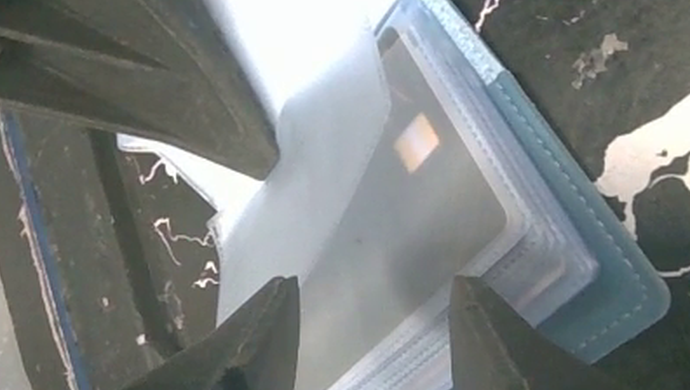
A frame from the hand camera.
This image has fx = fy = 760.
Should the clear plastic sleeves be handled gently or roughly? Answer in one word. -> Gently
For this photo, is the point at 680,114 or the point at 382,349 closer to the camera? -> the point at 680,114
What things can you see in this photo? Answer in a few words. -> Card holder, card with a chip, dark gripper parts, worn dark surface
Estimate the camera's range to the point at 507,143. No need to be exact. Don't use digits. -> one hundred fifty-one millimetres
The point at 680,114 from the point at 678,82, distance? No need to be exact. Don't use digits. -> six millimetres
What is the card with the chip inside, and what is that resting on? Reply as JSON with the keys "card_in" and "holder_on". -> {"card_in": "clear plastic sleeve of a card holder", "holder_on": "worn dark surface"}
How far is it from the grey credit card near 410,204 over to the point at 331,56? No need to be exact. Don't use digits. -> forty-two millimetres
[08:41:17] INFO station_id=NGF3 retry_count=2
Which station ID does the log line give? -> The log line gives the station ID as NGF3.
